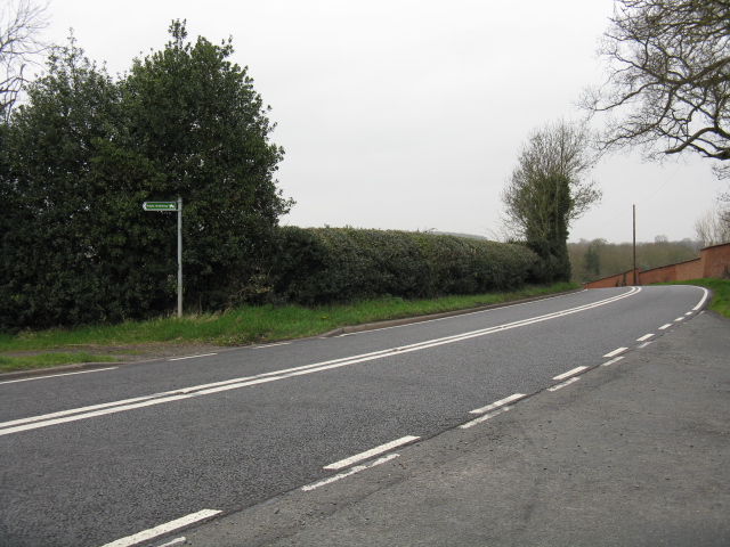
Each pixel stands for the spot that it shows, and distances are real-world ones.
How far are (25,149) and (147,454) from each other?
11.7 metres

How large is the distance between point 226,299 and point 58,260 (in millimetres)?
3929

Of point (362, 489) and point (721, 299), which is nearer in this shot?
point (362, 489)

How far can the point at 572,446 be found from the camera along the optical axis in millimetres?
5121

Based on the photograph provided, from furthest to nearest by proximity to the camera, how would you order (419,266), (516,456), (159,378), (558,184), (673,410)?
(558,184)
(419,266)
(159,378)
(673,410)
(516,456)

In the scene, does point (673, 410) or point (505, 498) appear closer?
point (505, 498)

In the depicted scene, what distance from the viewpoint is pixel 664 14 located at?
16719 mm

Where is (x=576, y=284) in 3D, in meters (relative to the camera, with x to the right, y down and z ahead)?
(13.27, 0.68, 37.50)

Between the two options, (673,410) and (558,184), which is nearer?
(673,410)

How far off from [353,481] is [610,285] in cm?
7025

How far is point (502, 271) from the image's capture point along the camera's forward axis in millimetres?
26844

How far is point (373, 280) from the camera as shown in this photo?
18641mm

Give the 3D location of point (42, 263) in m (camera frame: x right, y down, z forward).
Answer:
(-7.56, -0.23, 14.02)

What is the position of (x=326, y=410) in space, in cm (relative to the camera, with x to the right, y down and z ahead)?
(-40, 143, 624)

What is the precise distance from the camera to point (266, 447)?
16.4 ft

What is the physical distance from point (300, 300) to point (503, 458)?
12.1m

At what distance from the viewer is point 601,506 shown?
3.86m

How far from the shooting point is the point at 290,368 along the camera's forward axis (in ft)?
29.2

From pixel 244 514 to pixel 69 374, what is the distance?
646 centimetres

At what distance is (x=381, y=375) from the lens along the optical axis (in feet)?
27.0

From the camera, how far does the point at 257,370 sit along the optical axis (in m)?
8.74

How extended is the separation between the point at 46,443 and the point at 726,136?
24.4m

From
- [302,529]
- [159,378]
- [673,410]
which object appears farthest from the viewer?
[159,378]
